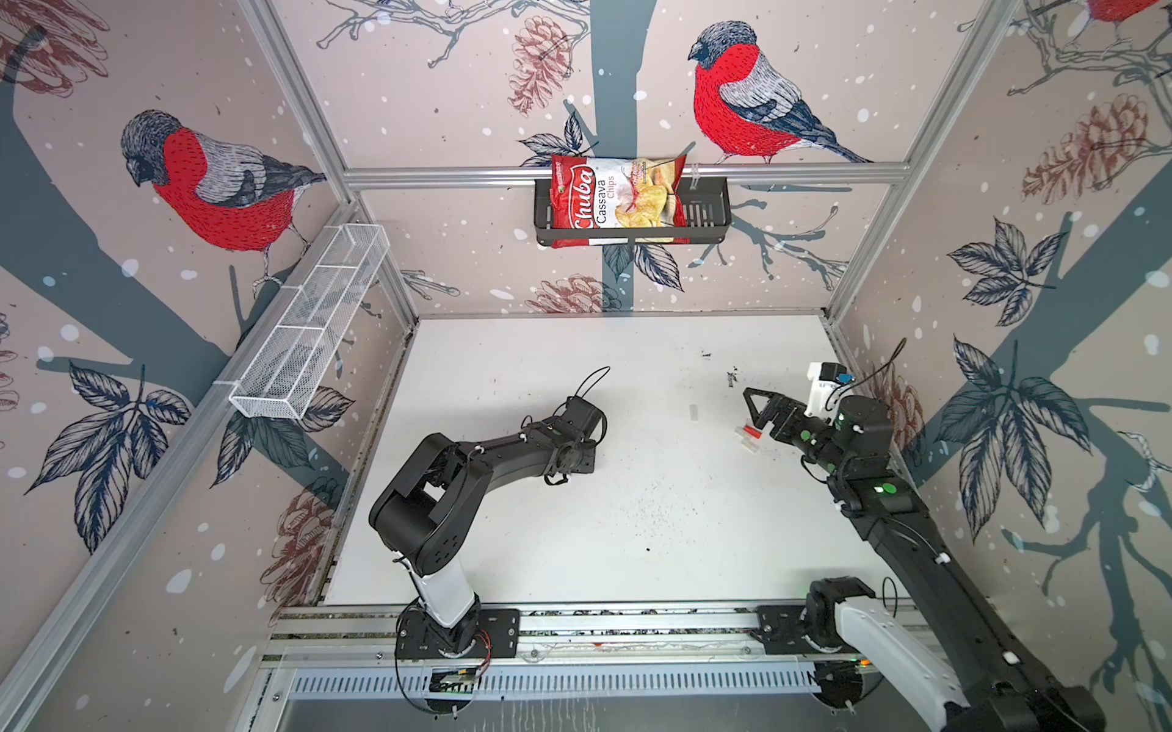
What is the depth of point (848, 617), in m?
0.617
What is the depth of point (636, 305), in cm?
126.5
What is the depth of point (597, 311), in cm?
127.4
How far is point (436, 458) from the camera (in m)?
0.502
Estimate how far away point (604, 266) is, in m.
1.172
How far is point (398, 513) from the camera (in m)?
0.484
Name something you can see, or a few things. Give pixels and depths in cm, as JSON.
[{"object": "white wire mesh shelf", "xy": [306, 337], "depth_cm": 77.0}]
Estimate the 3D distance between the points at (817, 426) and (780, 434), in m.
0.054
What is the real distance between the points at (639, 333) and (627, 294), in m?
0.119
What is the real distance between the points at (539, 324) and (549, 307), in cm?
5.7
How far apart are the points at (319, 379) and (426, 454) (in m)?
0.334
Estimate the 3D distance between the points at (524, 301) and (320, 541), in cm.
72.4
